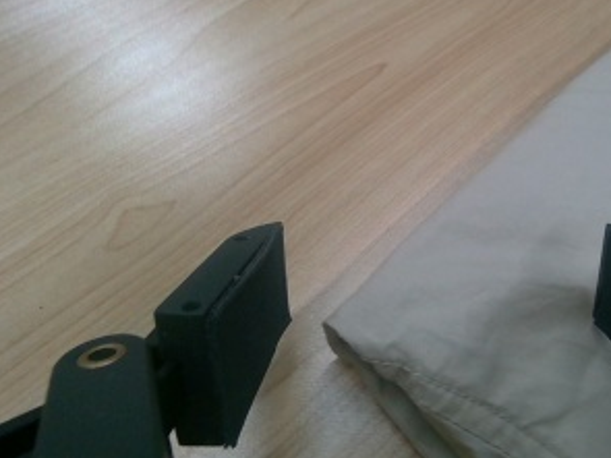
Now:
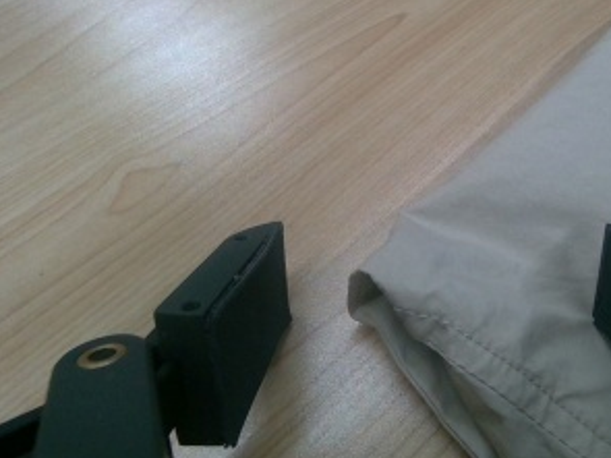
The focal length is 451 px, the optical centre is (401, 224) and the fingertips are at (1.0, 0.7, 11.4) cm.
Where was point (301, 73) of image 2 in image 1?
[289, 117]
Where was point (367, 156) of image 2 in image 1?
[351, 198]
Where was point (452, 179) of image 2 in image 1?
[429, 217]
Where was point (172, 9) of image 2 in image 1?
[167, 51]
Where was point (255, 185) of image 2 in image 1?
[248, 223]
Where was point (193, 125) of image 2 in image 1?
[187, 165]
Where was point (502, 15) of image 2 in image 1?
[474, 68]
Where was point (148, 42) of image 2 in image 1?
[143, 83]
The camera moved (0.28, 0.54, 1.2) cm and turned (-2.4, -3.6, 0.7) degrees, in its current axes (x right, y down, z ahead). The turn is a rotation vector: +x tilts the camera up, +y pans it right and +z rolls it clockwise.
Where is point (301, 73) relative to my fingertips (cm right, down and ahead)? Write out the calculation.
In image 1: (289, 117)
Lens distortion: small
Corrected for the turn = (289, 117) rotated by (2.4, 3.6, -0.7) degrees = (316, 100)
Disparity in y = 100 − 73 = 27 px
Pixels from centre = 100 − 224 = -124 px
Depth = (focal length × move down − pixels from centre × move ahead) ÷ disparity = (451 × 0.54 − (-124) × 1.2) ÷ 27 = (243.54 − (-148.8)) ÷ 27 = 392.34 ÷ 27 = 14.5 cm
Right of the camera = (x − centre x) × depth ÷ focal length = (301 − 401) × 14.5 ÷ 451 = -3.2 cm
Down from the camera = (y − centre y) × depth ÷ focal length = (73 − 224) × 14.5 ÷ 451 = -4.9 cm
From the fingertips = (right, down, depth) − fingertips = (-3.2, -4.9, 14.5) − (1.0, 0.7, 11.4) = (-4.2, -5.6, 3.1) cm
Is that point where the fingertips would close? no
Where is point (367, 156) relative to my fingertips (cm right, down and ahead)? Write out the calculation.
In image 1: (351, 198)
Lens distortion: small
Corrected for the turn = (351, 198) rotated by (2.4, 3.6, -0.7) degrees = (379, 180)
Disparity in y = 180 − 156 = 24 px
Pixels from centre = 180 − 224 = -44 px
Depth = (focal length × move down − pixels from centre × move ahead) ÷ disparity = (451 × 0.54 − (-44) × 1.2) ÷ 24 = (243.54 − (-52.8)) ÷ 24 = 296.34 ÷ 24 = 12.3 cm
Right of the camera = (x − centre x) × depth ÷ focal length = (367 − 401) × 12.3 ÷ 451 = -0.9 cm
Down from the camera = (y − centre y) × depth ÷ focal length = (156 − 224) × 12.3 ÷ 451 = -1.9 cm
From the fingertips = (right, down, depth) − fingertips = (-0.9, -1.9, 12.3) − (1.0, 0.7, 11.4) = (-1.9, -2.6, 0.9) cm
Is that point where the fingertips would close? no
